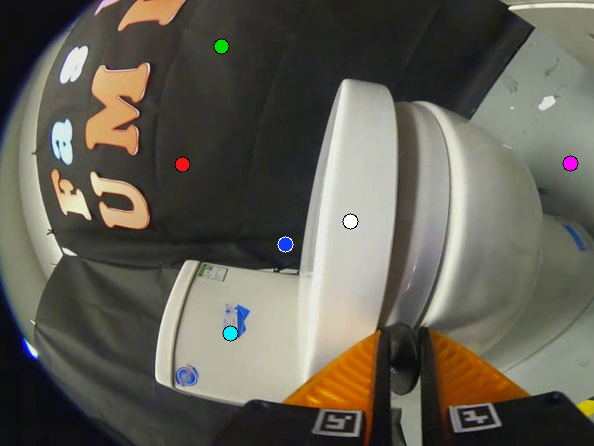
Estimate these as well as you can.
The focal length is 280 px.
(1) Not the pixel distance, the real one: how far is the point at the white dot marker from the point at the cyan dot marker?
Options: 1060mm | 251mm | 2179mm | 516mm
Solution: 516mm
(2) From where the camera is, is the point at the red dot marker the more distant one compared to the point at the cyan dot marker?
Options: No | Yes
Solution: Yes
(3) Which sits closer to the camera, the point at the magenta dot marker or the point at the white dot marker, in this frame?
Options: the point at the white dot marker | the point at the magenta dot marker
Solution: the point at the white dot marker
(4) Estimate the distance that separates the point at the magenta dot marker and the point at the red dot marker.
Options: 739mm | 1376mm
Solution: 1376mm
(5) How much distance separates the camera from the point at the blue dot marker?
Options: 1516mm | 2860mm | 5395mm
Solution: 1516mm
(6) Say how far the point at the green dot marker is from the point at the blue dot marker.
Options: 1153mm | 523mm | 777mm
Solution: 1153mm
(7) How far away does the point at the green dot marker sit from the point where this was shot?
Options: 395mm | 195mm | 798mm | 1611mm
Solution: 798mm
